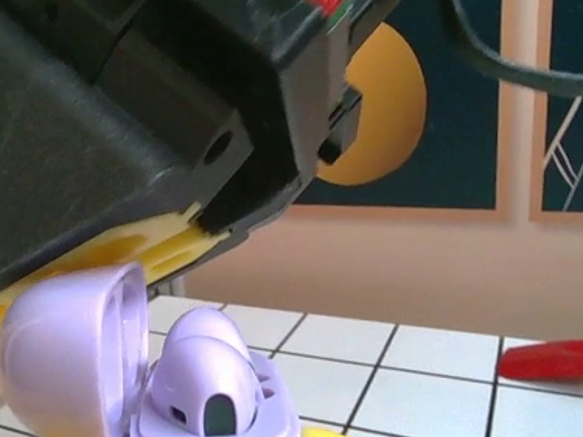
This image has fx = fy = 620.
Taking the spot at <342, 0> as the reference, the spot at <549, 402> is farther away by 436 mm.
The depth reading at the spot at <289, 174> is 113 mm.
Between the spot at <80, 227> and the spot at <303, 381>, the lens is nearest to the spot at <80, 227>.
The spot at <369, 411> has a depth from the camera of 510 mm.
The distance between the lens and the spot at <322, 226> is 732 mm.
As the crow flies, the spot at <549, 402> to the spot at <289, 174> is 478 mm.
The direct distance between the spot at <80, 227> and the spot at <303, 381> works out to 503 mm.
